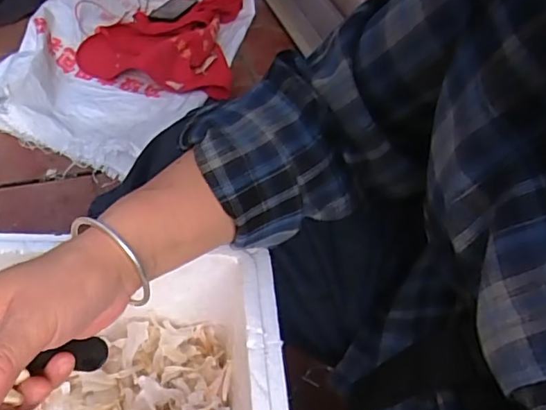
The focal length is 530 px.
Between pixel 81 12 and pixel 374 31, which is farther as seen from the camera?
pixel 81 12

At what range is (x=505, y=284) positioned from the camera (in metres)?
0.241

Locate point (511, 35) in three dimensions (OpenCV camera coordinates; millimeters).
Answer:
(94, -69, 241)

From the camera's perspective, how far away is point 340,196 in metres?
0.390

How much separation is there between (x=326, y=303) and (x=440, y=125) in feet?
0.718

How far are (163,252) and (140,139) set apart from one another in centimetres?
75.4

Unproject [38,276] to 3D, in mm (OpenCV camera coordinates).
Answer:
(-121, 37, 257)

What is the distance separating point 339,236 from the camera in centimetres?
44.6

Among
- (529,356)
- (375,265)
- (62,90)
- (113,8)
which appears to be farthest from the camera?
(113,8)

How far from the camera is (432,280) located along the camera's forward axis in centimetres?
39.1

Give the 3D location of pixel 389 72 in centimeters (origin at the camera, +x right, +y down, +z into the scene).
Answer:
(6.5, -7.7, 33.1)

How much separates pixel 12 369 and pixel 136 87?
1010 mm

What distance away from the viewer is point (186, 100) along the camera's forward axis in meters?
1.121

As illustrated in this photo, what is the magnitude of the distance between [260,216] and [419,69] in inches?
4.89

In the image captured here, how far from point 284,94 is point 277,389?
195 mm

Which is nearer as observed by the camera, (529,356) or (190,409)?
(529,356)

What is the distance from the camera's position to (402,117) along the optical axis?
348mm

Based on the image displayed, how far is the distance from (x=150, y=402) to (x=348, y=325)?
178 millimetres

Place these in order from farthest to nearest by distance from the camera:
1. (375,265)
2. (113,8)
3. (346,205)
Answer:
1. (113,8)
2. (375,265)
3. (346,205)

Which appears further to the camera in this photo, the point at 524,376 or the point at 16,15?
the point at 16,15

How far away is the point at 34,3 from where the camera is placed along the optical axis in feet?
4.274

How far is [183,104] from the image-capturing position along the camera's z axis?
1118mm

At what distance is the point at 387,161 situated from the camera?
0.373 meters
